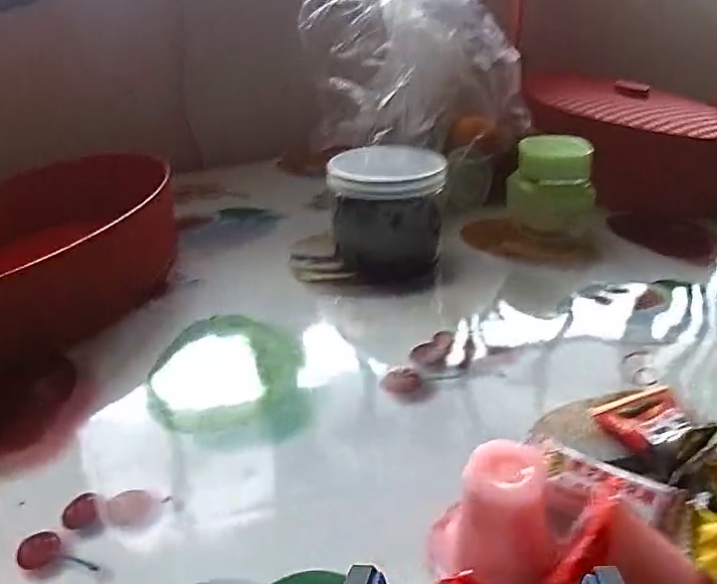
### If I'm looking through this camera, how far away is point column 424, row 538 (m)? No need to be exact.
Roughly 0.20 m

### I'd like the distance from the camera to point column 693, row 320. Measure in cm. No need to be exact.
Roughly 32 cm

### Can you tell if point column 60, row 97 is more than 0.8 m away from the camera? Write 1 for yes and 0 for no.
0

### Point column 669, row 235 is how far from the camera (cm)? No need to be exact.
Roughly 42 cm

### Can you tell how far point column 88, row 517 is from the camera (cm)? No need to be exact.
Roughly 22 cm

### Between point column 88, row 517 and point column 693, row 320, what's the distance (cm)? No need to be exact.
Roughly 32 cm

